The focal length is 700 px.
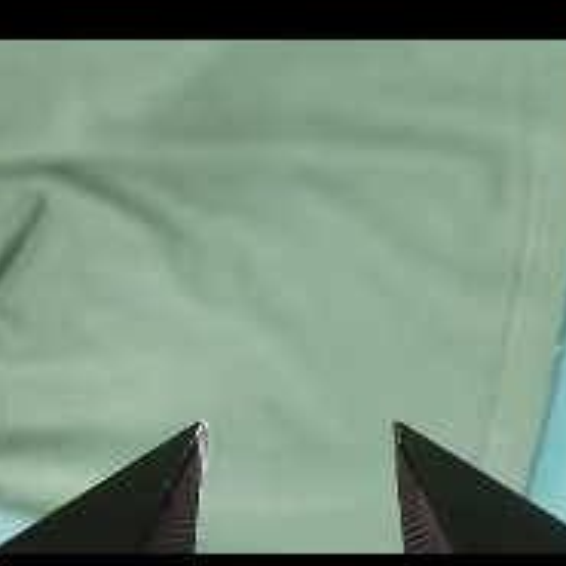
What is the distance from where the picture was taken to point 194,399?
0.370 meters

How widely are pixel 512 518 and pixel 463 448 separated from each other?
0.760ft

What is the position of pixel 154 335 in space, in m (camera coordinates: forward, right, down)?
(0.369, -0.068, 0.028)

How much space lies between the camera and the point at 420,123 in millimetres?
314

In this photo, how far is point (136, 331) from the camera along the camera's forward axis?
37.1cm

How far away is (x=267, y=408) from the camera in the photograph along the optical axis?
35.9cm

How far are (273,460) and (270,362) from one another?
54 millimetres

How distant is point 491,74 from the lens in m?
0.305

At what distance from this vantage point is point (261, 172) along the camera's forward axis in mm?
336

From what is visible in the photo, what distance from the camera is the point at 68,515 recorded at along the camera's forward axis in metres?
0.114

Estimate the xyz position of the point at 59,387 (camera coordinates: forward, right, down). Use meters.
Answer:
(0.389, -0.126, 0.059)

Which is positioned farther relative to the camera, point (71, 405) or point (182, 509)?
point (71, 405)

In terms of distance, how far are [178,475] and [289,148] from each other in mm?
218

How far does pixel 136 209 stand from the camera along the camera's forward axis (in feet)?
1.170

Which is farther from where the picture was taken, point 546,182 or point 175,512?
point 546,182

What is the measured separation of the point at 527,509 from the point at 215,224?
25.0 centimetres

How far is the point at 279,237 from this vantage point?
13.37 inches

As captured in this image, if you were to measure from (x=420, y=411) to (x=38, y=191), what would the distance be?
0.226 m

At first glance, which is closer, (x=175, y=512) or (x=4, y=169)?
(x=175, y=512)

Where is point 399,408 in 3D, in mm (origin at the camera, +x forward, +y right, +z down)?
(340, 57, 61)

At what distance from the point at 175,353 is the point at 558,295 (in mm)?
188
